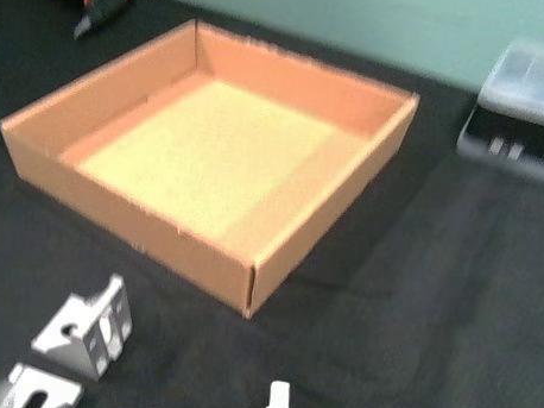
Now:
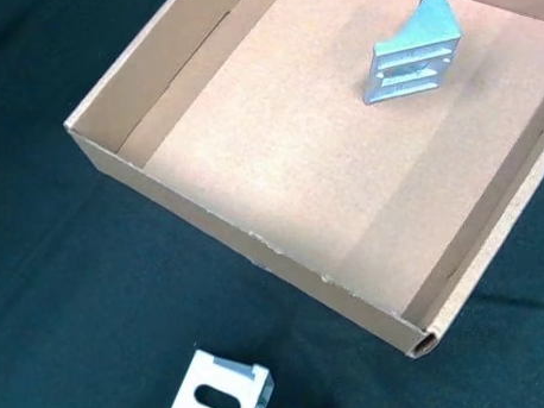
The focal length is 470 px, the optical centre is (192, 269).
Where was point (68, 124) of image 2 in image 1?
[4, 126]
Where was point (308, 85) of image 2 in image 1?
[196, 145]
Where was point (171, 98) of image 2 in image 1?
[91, 140]
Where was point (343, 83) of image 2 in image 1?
[221, 147]
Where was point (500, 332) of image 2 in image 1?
[315, 305]
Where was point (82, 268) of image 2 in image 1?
out of view
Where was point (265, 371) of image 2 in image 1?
[119, 282]
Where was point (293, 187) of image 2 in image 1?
[173, 202]
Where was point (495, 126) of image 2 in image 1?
[322, 183]
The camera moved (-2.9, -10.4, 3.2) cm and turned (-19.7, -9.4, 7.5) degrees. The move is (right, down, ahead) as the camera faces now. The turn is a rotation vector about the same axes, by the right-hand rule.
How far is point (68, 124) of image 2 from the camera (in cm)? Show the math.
In image 1: (4, 126)
Lens distortion: small
Without the rotation = (4, 126) rotated by (19.7, 9.4, -7.5) degrees = (35, -38)
Parallax in y = -38 - 124 = -162 px
Pixels from centre = -38 - 269 = -307 px
Depth = (focal length × move down - pixels from centre × move ahead) / parallax = (470 × (-10.4) - (-307) × 3.2) / (-162) = (-4888 - (-982.4)) / (-162) = -3905.6 / (-162) = 24.1 cm
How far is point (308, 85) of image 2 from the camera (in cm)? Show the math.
In image 1: (196, 145)
Lens distortion: small
Without the rotation = (196, 145) rotated by (19.7, 9.4, -7.5) degrees = (251, -62)
Parallax in y = -62 - 85 = -147 px
Pixels from centre = -62 - 269 = -331 px
Depth = (focal length × move down - pixels from centre × move ahead) / parallax = (470 × (-10.4) - (-331) × 3.2) / (-147) = (-4888 - (-1059.2)) / (-147) = -3828.8 / (-147) = 26.0 cm
